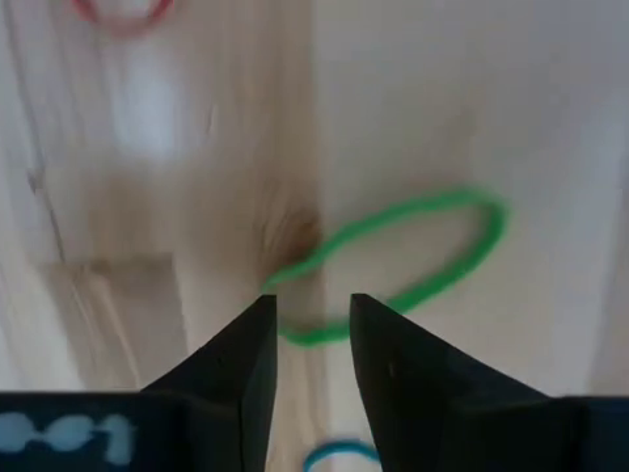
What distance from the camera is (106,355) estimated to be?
129mm

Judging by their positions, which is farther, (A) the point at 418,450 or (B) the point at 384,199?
(B) the point at 384,199

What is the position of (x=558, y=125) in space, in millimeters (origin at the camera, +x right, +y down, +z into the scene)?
(68, -31, 124)

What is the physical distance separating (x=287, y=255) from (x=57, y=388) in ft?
0.30

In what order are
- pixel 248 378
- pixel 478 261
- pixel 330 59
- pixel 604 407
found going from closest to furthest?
pixel 604 407 < pixel 248 378 < pixel 330 59 < pixel 478 261

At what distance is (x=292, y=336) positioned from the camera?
13.4 cm

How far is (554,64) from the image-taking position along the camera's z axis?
0.12 metres

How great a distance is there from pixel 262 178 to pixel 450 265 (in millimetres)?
63

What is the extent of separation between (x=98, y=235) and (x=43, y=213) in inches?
0.64

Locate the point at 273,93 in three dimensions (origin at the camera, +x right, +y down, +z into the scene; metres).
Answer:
(-0.011, -0.038, 0.113)

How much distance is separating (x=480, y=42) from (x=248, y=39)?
61 mm

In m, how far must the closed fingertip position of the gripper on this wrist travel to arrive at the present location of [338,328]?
0.03

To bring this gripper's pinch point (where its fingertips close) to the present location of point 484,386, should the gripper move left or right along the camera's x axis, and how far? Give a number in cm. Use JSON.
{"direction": "right", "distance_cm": 2.4}

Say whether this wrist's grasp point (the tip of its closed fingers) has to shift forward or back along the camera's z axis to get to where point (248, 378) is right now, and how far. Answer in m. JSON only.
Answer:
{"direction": "back", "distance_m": 0.047}

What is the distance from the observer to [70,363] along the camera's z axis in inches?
5.05

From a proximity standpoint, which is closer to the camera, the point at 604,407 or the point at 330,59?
the point at 604,407

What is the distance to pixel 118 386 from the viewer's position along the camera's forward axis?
13.2 cm

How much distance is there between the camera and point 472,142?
123mm

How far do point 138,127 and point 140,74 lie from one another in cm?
1.4

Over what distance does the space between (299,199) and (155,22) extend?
59 mm

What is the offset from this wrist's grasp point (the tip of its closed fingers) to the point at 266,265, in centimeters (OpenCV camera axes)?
(-1.5, -1.1, 1.6)

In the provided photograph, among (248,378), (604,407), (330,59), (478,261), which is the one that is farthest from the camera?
(478,261)

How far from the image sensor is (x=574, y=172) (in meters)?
0.13

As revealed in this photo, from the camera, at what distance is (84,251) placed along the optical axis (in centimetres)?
11.9

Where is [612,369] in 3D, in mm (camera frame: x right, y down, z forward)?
(100, 45, 151)

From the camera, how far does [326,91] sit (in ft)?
0.37

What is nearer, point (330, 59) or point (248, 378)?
point (248, 378)
